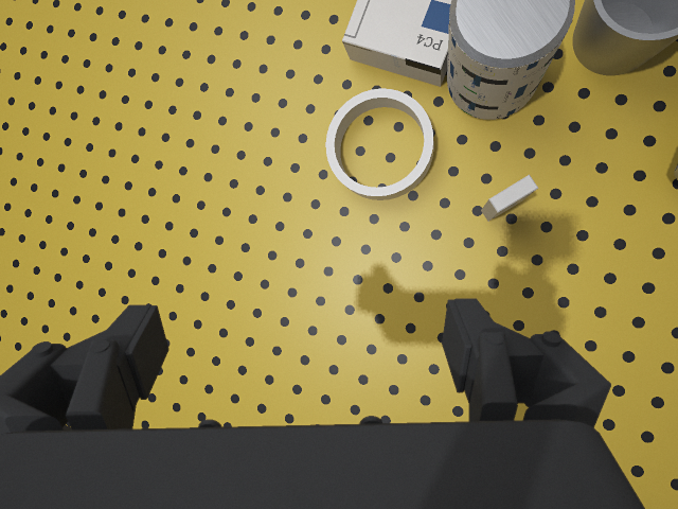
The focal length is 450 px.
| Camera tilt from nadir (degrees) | 13 |
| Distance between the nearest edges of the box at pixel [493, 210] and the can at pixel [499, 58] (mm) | 61 |
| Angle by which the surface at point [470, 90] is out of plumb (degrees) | 0 |
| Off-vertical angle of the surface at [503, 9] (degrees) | 90 |
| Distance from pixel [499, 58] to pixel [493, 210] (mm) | 103 |
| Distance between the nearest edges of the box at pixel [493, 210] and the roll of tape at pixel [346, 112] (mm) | 56 |
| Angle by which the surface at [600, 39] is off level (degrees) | 85 |
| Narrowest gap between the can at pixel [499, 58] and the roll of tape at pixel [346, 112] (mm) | 27 |
